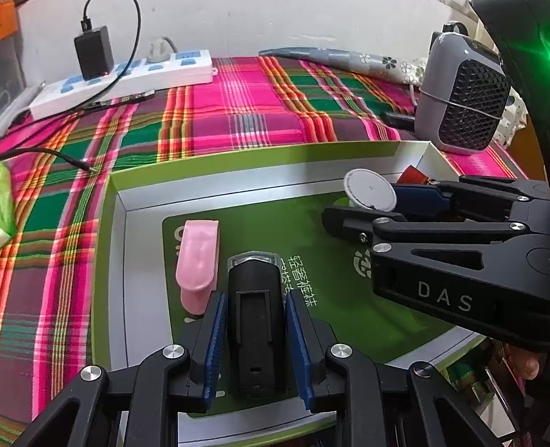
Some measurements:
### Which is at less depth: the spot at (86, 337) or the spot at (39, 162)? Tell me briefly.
the spot at (86, 337)

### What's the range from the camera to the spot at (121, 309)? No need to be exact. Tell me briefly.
The camera is 5in from the spot at (121, 309).

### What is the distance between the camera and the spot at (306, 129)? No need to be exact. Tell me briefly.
The camera is 9in from the spot at (306, 129).

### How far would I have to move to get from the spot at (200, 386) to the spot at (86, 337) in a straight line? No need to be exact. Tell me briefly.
4in or so.

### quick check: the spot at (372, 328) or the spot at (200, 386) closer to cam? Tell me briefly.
Should be the spot at (200, 386).

